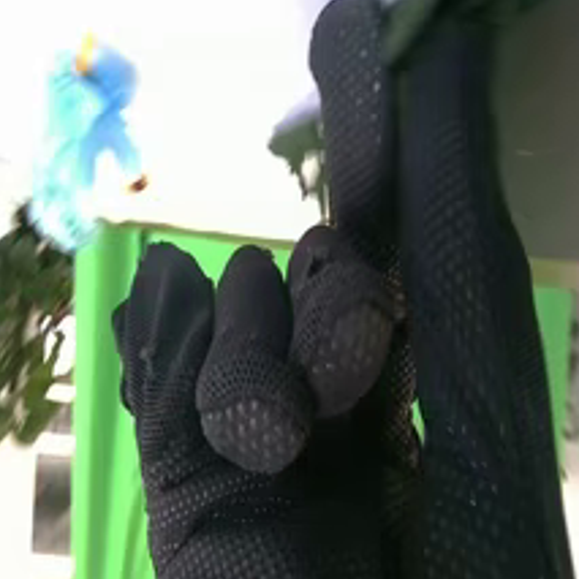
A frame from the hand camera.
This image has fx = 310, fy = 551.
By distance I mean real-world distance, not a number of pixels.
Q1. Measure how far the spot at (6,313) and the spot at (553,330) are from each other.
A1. 340.3 centimetres

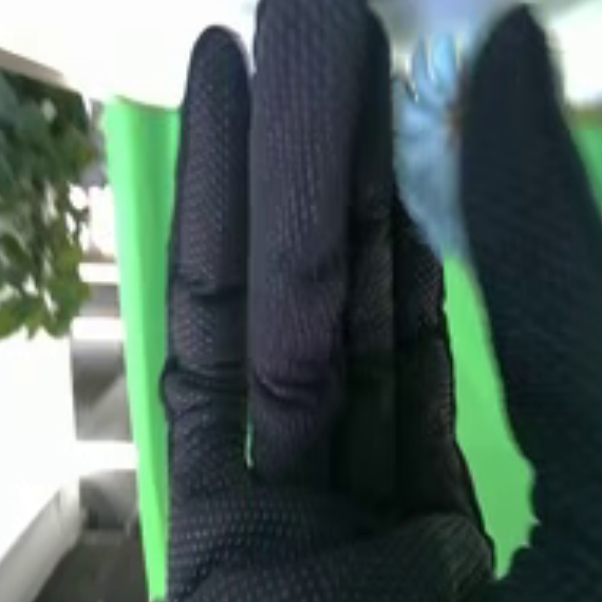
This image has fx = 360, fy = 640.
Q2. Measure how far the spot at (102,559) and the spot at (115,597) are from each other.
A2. 41.7 centimetres

